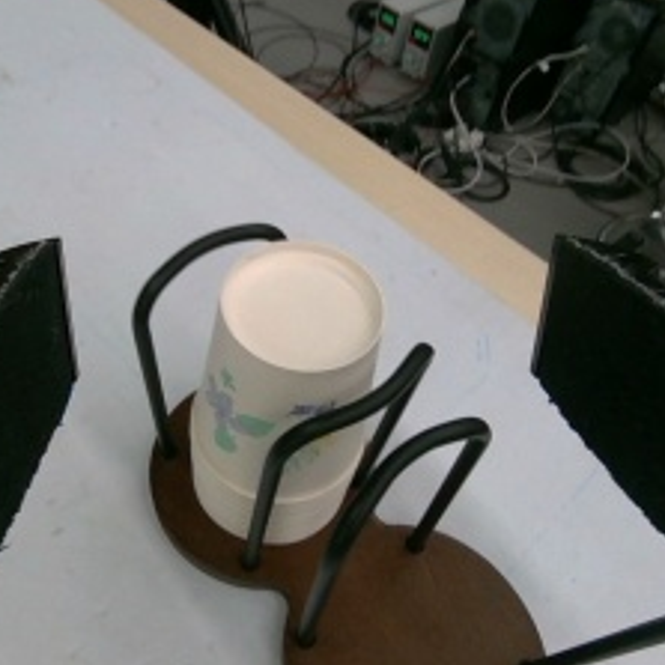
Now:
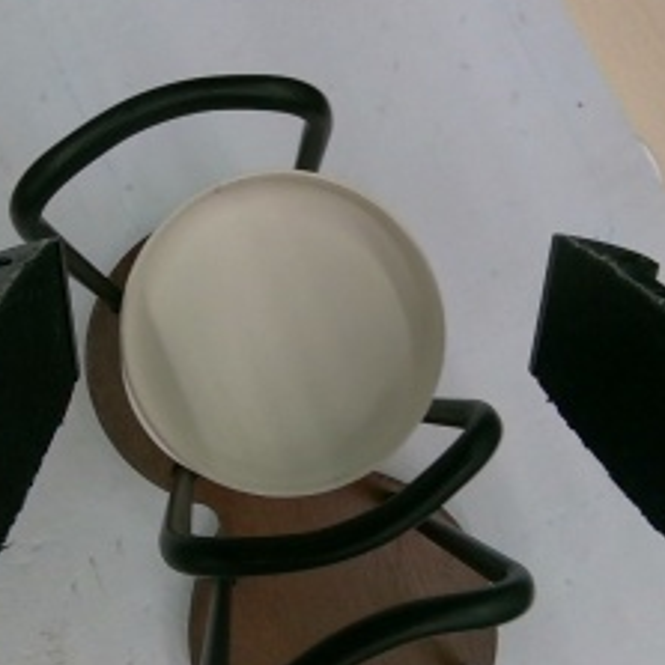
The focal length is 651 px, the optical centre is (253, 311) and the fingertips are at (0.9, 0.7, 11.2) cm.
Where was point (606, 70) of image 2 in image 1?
[442, 256]
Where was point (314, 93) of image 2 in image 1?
[274, 229]
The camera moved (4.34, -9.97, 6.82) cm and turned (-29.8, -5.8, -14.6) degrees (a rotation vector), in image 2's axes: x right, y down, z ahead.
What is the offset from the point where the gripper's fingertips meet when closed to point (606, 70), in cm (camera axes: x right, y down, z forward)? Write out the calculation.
In image 1: (442, 256)
Lens distortion: small
With the camera's turn undone = (442, 256) rotated by (29.8, 5.8, 14.6) degrees = (620, -67)
Parallax in y = -67 - 70 = -137 px
Pixels from centre = -67 - 311 = -378 px
Depth = (focal length × move down - pixels from centre × move ahead) / parallax = (651 × (-9.97) - (-378) × 6.82) / (-137) = (-6490.47 - (-2577.96)) / (-137) = -3912.51 / (-137) = 28.6 cm
Right of the camera ≈ 15.8 cm
Down from the camera ≈ -10.7 cm
Offset = (right, down, depth) - fingertips = (15.8, -10.7, 28.6) - (0.9, 0.7, 11.2) = (14.9, -11.4, 17.4) cm
Between the fingers? no
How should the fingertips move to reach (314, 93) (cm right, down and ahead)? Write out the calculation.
In image 1: (274, 229)
Lens distortion: small
With the camera's turn undone = (274, 229) rotated by (29.8, 5.8, 14.6) degrees = (431, -157)
Parallax in y = -157 - 93 = -250 px
Pixels from centre = -157 - 311 = -468 px
Depth = (focal length × move down - pixels from centre × move ahead) / parallax = (651 × (-9.97) - (-468) × 6.82) / (-250) = (-6490.47 - (-3191.76)) / (-250) = -3298.71 / (-250) = 13.2 cm
Right of the camera = (x - centre x) × depth / focal length = (314 - 253) × 13.2 / 651 = 1.2 cm
Down from the camera = (y - centre y) × depth / focal length = (93 - 311) × 13.2 / 651 = -4.4 cm
Offset = (right, down, depth) - fingertips = (1.2, -4.4, 13.2) - (0.9, 0.7, 11.2) = (0.3, -5.1, 2.0) cm
Between the fingers? no
